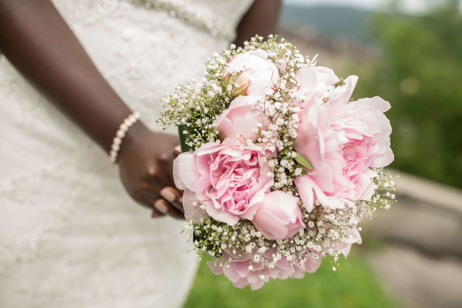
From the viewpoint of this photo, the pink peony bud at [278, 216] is 12.9 in away.
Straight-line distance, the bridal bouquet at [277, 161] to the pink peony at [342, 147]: 2.3 in.
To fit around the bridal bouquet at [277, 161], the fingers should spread 8.9 in.
